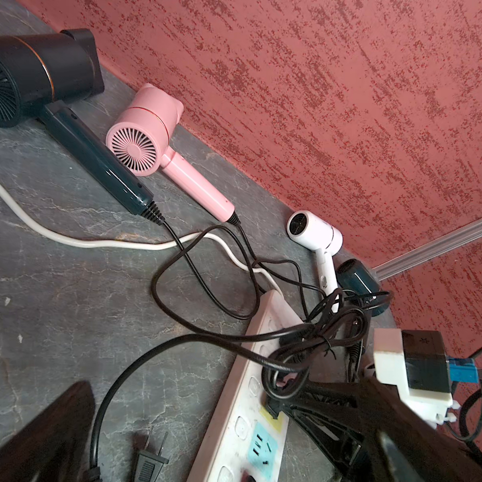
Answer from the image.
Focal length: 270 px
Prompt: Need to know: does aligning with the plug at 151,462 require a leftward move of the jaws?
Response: yes

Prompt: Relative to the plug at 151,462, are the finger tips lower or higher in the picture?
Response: higher

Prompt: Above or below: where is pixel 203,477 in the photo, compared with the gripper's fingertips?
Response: below

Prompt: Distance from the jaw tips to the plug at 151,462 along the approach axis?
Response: approx. 5.1 centimeters

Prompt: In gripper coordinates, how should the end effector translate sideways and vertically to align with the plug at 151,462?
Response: left by 5.7 centimeters; down by 15.0 centimeters

